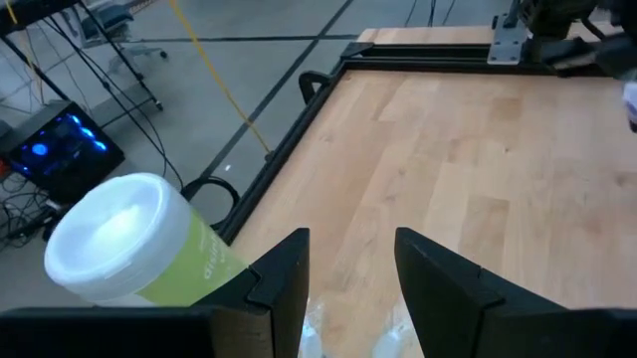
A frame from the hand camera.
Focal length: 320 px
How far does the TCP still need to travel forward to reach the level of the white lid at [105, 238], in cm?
Approx. 11.4 centimeters.
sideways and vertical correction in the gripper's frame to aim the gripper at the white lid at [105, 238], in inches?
Left 6.8 inches, down 2.6 inches.
